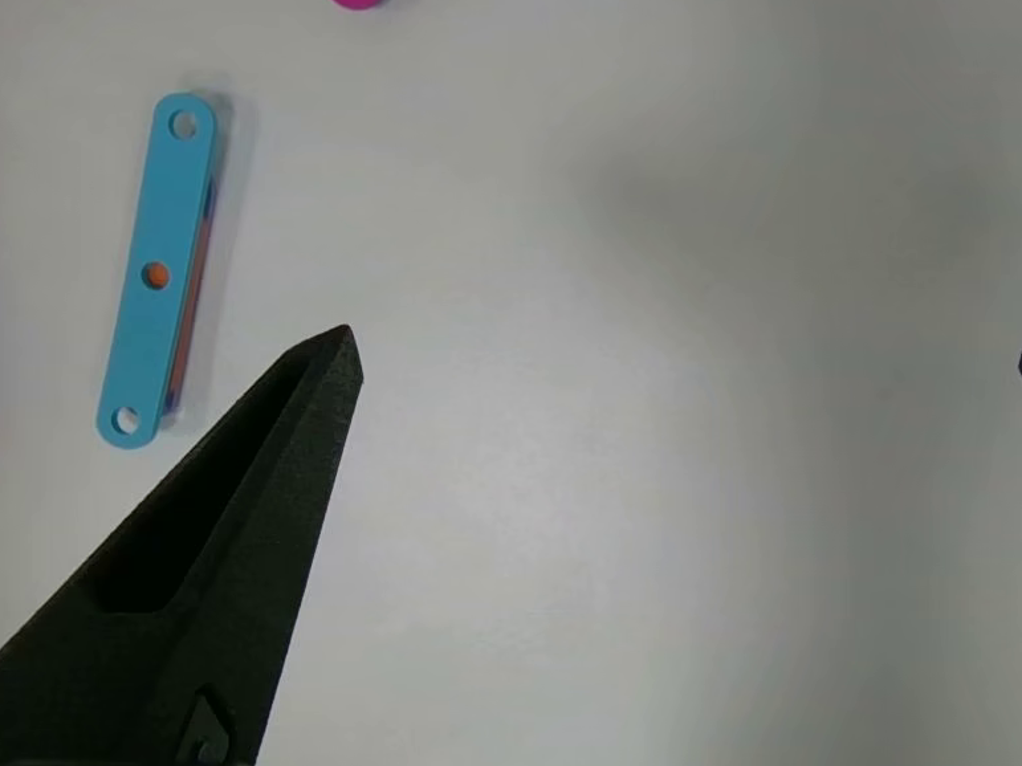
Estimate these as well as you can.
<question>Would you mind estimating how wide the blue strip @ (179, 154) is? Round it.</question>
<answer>Just about 2 centimeters.</answer>
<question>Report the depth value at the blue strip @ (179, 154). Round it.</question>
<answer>28 centimeters from the camera.</answer>
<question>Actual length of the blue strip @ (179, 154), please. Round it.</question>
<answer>I'd say 12 centimeters.</answer>
